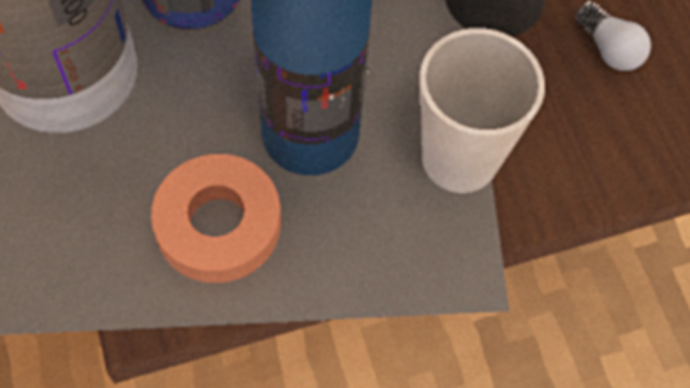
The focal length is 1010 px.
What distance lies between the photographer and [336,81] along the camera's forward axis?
51.5 centimetres

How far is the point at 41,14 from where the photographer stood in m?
0.509

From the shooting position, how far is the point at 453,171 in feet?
1.889

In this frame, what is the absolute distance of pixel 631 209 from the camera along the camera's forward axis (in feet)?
1.987

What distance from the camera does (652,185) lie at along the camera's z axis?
613mm

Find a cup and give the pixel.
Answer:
[478,99]

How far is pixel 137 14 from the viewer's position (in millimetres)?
653

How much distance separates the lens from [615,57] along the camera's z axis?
2.059 ft
